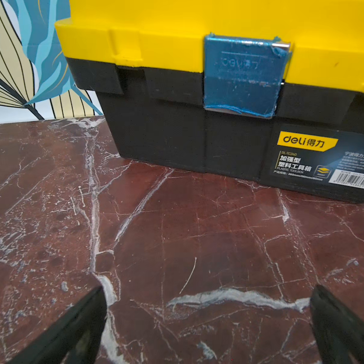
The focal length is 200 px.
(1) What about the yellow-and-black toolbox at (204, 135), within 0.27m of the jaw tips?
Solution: yes
